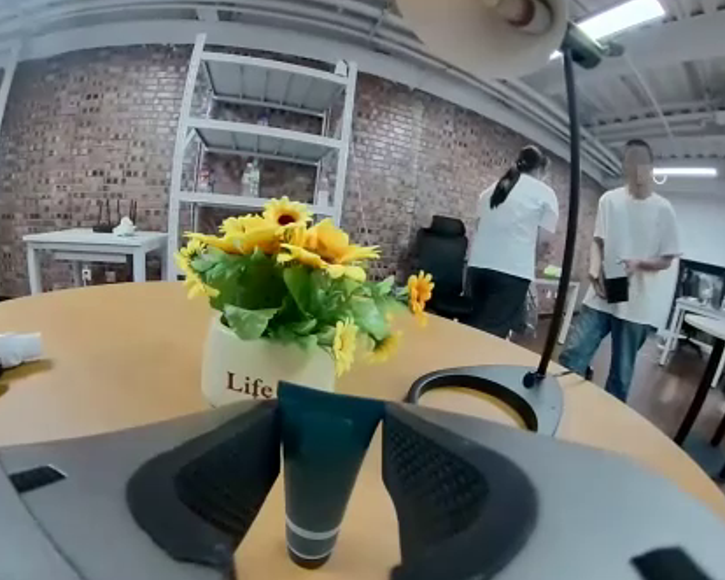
The range offset of the spot at (214,297) beyond the dark teal tube at (321,473) is 0.055 m.
Of the spot at (505,270) and the spot at (447,253), the one nearer the lens is the spot at (505,270).
The segment joining the spot at (463,263) and the dark teal tube at (321,473) has a length of 2.458 m.
The depth of the spot at (442,472) is 0.069 m.
